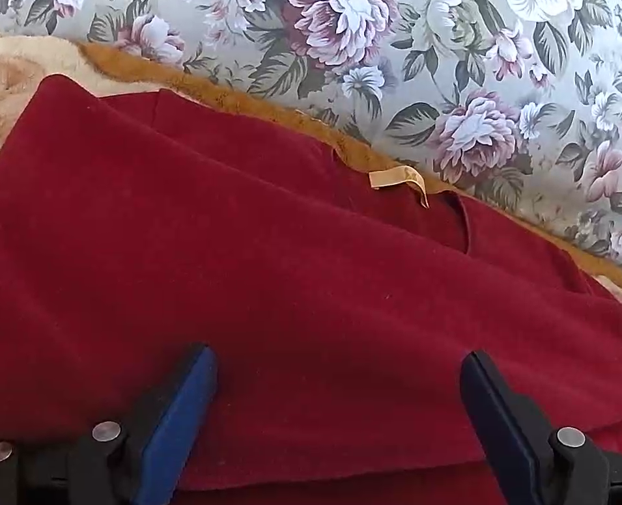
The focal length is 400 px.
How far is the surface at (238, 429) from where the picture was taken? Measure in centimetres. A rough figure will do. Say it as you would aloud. Eleven centimetres.
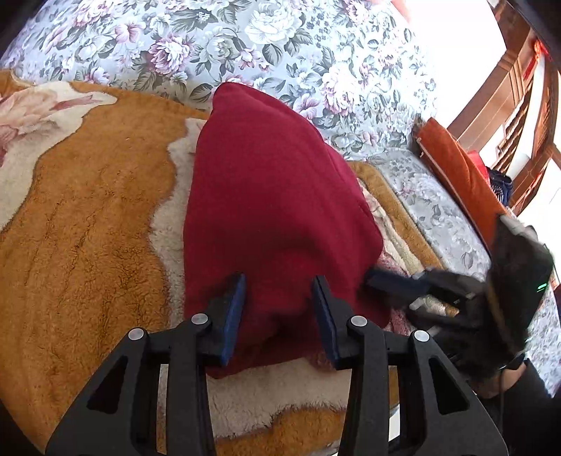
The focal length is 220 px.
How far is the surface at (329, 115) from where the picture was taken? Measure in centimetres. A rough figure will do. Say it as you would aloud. Forty-five centimetres.
